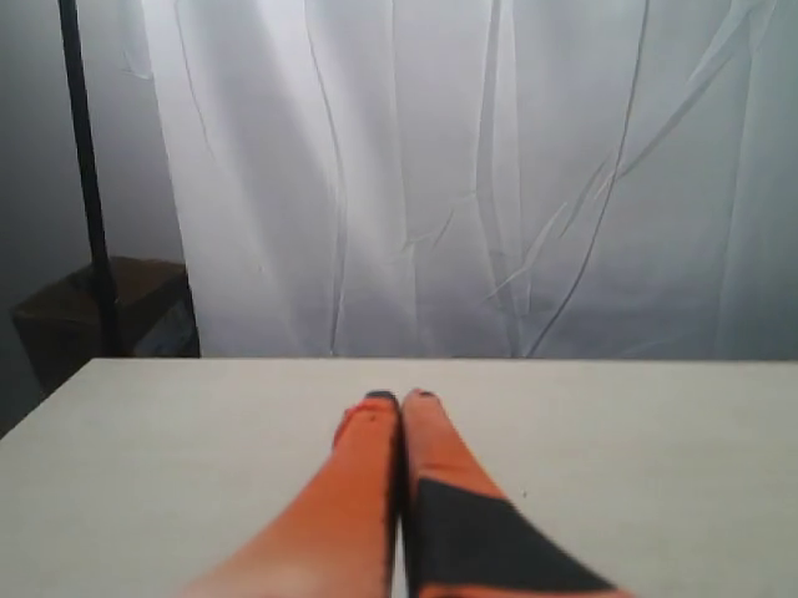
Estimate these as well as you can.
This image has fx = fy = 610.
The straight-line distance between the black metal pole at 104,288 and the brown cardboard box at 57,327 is 93 millimetres.
